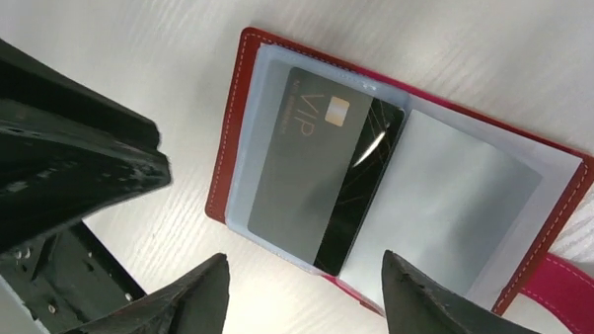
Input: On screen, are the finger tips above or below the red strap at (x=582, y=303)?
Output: Above
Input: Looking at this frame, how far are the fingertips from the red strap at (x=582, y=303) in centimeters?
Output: About 11.0 cm
